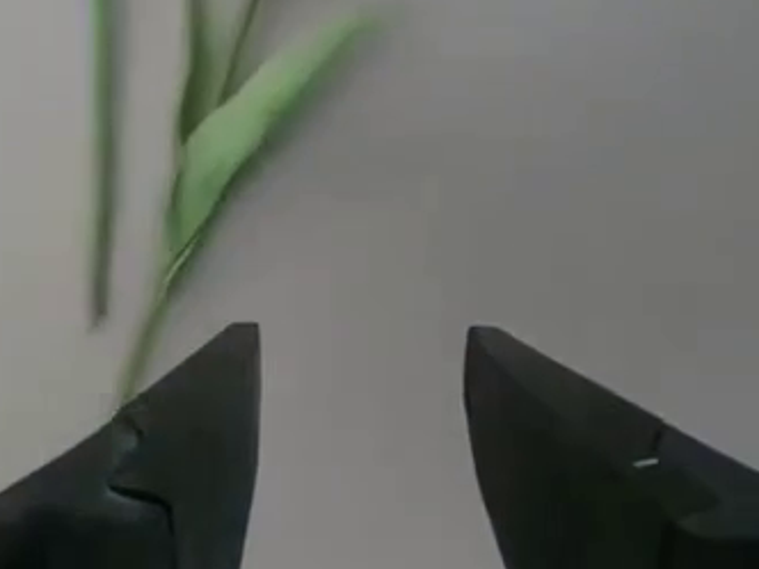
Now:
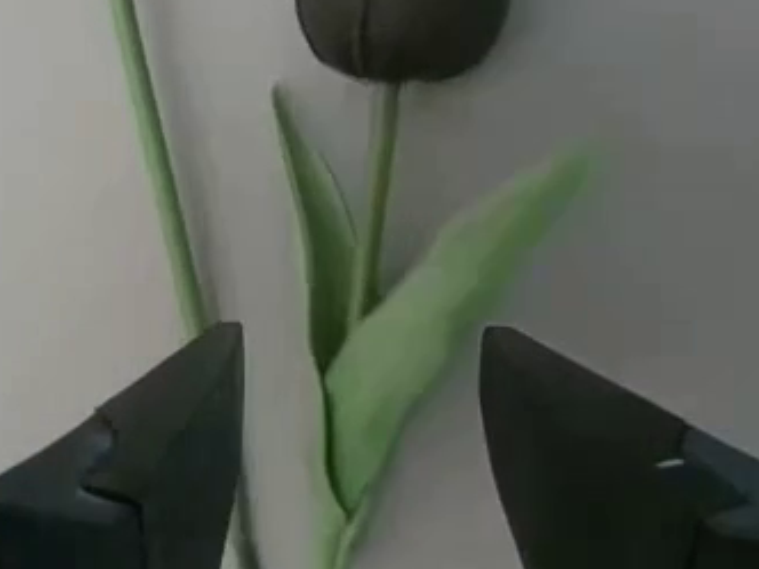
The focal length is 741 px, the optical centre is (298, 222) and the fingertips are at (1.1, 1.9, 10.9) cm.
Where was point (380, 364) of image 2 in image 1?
[221, 142]
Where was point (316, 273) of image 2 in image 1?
[191, 77]
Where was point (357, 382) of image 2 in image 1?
[204, 144]
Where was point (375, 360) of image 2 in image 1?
[218, 139]
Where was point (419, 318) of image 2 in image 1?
[250, 112]
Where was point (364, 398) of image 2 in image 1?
[206, 155]
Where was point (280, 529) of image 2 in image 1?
[129, 267]
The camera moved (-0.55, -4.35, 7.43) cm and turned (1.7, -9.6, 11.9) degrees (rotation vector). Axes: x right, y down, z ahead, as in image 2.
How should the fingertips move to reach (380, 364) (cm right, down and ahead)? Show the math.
Match in image 1: (221, 142)
Lens distortion: small
Without the rotation = (221, 142) rotated by (-1.7, 9.6, -11.9) degrees = (332, 169)
Shift in y = 169 - 364 = -195 px
Pixels from centre = 169 - 222 = -53 px
Depth = (focal length · move down - pixels from centre · move ahead) / shift = (741 · (-4.35) - (-53) · 7.43) / (-195) = (-3223.35 - (-393.79)) / (-195) = -2829.56 / (-195) = 14.5 cm
Right of the camera = (x - centre x) · depth / focal length = (380 - 298) · 14.5 / 741 = 1.6 cm
Down from the camera = (y - centre y) · depth / focal length = (364 - 222) · 14.5 / 741 = 2.8 cm
Offset = (right, down, depth) - fingertips = (1.6, 2.8, 14.5) - (1.1, 1.9, 10.9) = (0.5, 0.9, 3.6) cm
Would closing now pinch that exact spot? no
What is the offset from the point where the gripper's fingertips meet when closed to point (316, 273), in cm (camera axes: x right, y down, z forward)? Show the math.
Match in image 1: (191, 77)
Lens distortion: small
Without the rotation = (191, 77) rotated by (-1.7, 9.6, -11.9) degrees = (290, 113)
Shift in y = 113 - 273 = -160 px
Pixels from centre = 113 - 222 = -109 px
Depth = (focal length · move down - pixels from centre · move ahead) / shift = (741 · (-4.35) - (-109) · 7.43) / (-160) = (-3223.35 - (-809.87)) / (-160) = -2413.48 / (-160) = 15.1 cm
Right of the camera = (x - centre x) · depth / focal length = (316 - 298) · 15.1 / 741 = 0.4 cm
Down from the camera = (y - centre y) · depth / focal length = (273 - 222) · 15.1 / 741 = 1.0 cm
Offset = (right, down, depth) - fingertips = (0.4, 1.0, 15.1) - (1.1, 1.9, 10.9) = (-0.7, -0.9, 4.2) cm
Would closing now pinch that exact spot? no
